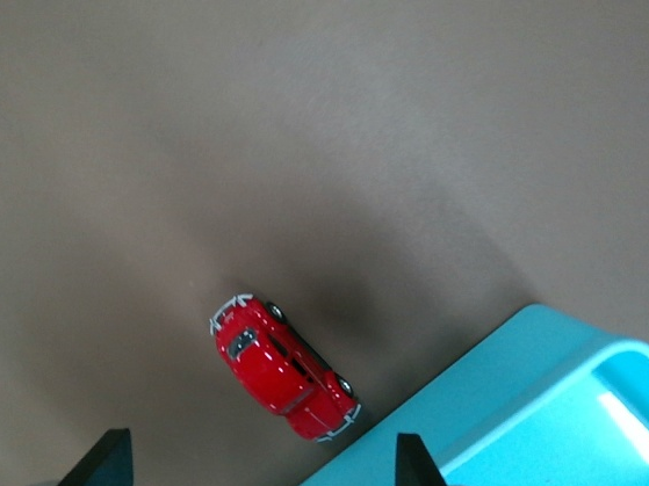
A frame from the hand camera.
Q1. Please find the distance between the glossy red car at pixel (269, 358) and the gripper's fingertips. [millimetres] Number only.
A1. 110

